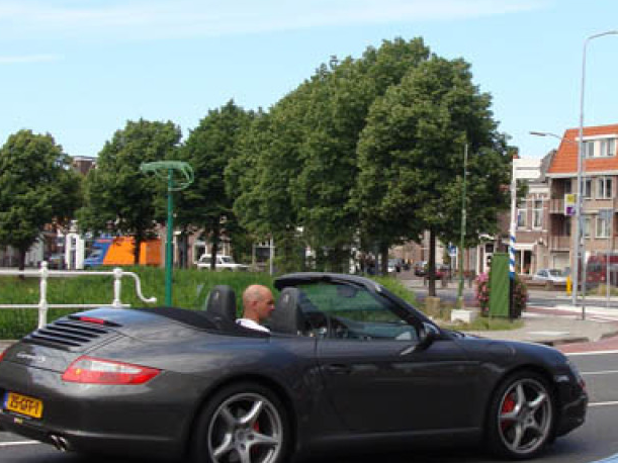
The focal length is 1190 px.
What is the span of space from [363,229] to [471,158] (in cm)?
614

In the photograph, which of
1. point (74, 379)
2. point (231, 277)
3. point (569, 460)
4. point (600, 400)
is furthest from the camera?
point (231, 277)

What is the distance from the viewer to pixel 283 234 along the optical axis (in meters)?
61.6

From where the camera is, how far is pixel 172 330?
7477 millimetres

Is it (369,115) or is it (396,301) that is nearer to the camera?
(396,301)

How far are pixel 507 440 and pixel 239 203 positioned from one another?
60.0 meters

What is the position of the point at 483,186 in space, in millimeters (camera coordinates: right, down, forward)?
(7138, -1840, 48146)

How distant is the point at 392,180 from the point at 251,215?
17194 millimetres

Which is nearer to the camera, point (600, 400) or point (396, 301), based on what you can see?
point (396, 301)

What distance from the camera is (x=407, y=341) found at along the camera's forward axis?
26.5 feet

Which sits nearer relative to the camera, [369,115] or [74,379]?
[74,379]

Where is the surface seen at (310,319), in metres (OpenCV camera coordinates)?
(0.01, 0.59, 7.93)

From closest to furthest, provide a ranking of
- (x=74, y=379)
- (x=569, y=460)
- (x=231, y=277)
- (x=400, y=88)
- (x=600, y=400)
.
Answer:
1. (x=74, y=379)
2. (x=569, y=460)
3. (x=600, y=400)
4. (x=231, y=277)
5. (x=400, y=88)

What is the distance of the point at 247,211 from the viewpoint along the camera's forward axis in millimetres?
65647

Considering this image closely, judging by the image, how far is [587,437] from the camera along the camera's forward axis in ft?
32.4

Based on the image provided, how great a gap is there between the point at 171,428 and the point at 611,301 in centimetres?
4929

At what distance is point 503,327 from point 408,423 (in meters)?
22.8

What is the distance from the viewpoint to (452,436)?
822cm

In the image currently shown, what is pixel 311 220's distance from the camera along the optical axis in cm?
5445

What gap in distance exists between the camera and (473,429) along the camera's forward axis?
27.2ft

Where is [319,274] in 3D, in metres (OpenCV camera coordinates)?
(0.07, 0.30, 8.45)

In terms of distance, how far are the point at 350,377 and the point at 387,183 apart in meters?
41.7

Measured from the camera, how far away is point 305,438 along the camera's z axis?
7.58 metres
